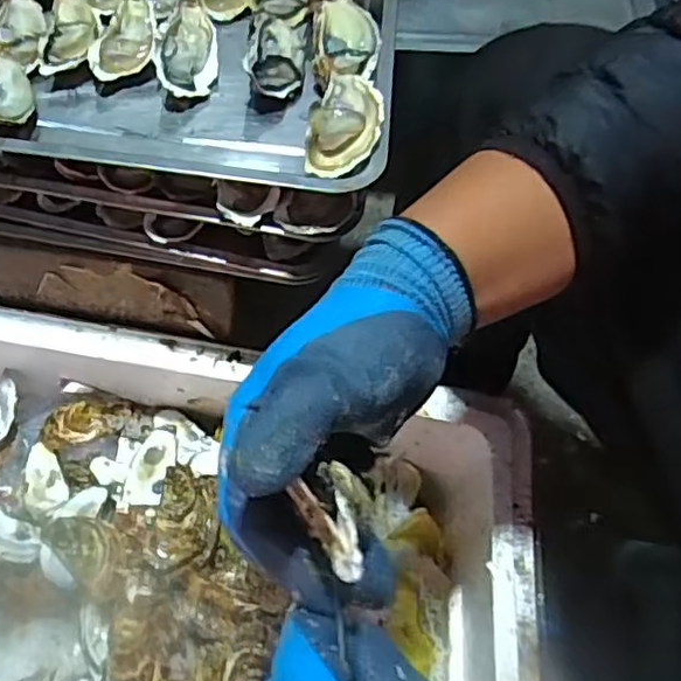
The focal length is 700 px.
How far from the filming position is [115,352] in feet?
2.01

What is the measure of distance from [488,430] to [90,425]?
0.35 meters

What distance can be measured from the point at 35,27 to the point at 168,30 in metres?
0.12

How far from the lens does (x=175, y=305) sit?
0.59m

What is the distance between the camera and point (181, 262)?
540 millimetres

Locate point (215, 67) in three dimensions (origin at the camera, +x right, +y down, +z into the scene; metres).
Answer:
(-0.101, -0.218, 0.526)

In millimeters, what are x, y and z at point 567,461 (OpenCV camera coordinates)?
(242, 130, 923)

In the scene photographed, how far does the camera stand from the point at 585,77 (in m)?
0.37

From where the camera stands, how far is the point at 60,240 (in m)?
0.54

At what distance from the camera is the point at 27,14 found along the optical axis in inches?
20.38

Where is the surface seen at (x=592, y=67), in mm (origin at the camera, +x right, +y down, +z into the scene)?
(118, -138, 369)

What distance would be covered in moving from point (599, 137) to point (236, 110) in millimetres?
271

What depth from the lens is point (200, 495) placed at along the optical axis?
1.993 feet

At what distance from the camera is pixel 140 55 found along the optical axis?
20.13 inches

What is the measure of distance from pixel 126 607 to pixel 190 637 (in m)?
0.05

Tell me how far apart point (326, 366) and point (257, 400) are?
44mm

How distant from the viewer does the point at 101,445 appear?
0.65m
